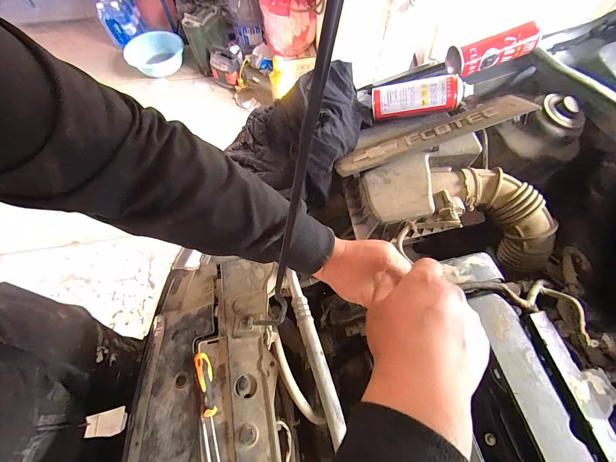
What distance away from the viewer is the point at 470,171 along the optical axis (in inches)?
20.53

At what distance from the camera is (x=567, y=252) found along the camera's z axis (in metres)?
0.552

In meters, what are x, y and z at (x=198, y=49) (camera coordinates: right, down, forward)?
(-0.654, -1.087, 1.686)

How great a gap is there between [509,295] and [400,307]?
13.13 inches

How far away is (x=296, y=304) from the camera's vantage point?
1.510ft

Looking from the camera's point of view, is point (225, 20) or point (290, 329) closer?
point (290, 329)

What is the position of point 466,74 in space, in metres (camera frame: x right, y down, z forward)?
(0.328, -0.326, 0.585)

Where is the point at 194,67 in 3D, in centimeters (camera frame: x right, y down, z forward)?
(-70.6, -102.2, 175.9)

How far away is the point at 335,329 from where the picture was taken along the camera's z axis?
0.661m

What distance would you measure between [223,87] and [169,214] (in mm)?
1753

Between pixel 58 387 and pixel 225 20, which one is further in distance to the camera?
pixel 225 20

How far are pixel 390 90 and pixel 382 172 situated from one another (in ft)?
0.604

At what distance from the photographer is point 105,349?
55.9 cm

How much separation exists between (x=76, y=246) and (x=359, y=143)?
1.459 meters

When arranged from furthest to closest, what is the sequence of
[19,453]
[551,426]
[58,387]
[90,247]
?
[90,247] > [58,387] > [551,426] > [19,453]

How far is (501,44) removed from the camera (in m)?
0.555

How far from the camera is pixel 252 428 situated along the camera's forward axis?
39.4 centimetres

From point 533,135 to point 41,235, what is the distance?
6.088 feet

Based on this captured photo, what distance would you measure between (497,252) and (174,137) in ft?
1.998

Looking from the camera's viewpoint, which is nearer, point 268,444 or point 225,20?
point 268,444

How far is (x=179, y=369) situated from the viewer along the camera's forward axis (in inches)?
16.97

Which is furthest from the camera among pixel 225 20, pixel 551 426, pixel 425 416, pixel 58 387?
pixel 225 20

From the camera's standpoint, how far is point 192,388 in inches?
16.41
